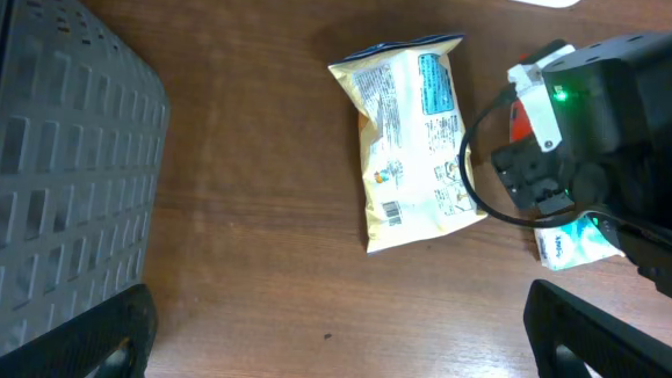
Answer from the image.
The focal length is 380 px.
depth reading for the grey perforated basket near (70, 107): 21 cm
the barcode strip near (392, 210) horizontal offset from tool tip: right: 5 cm
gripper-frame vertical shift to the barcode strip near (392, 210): down: 14 cm
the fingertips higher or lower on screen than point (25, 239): lower
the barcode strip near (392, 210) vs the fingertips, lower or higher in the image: higher
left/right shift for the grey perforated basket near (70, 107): left: 16 cm
